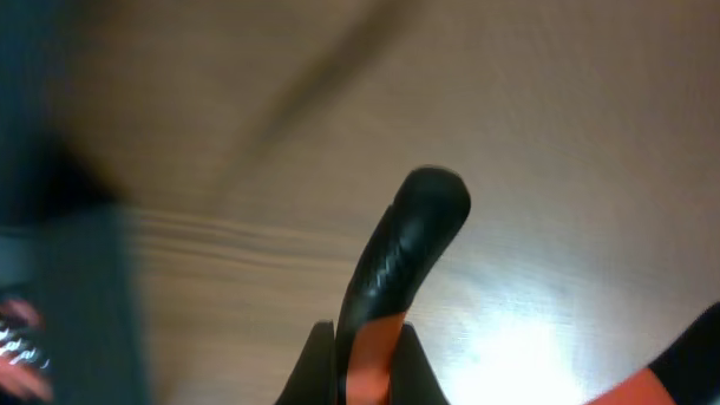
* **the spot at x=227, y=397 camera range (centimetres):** 30.1
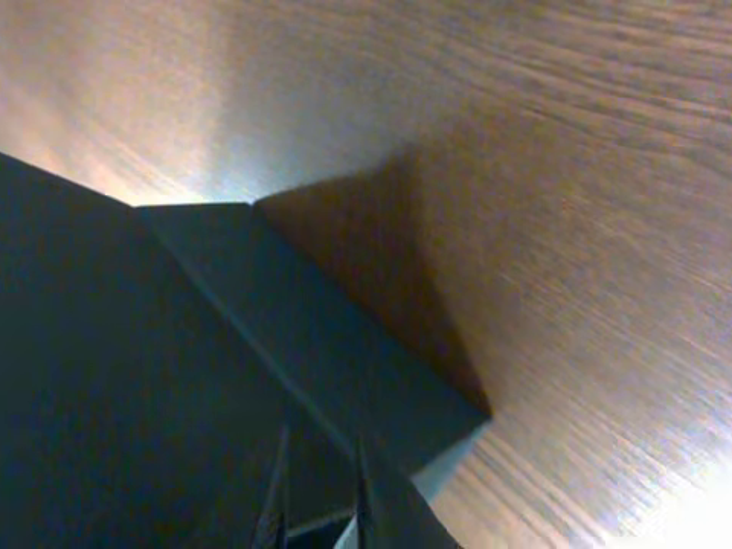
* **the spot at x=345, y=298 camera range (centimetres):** 27.8
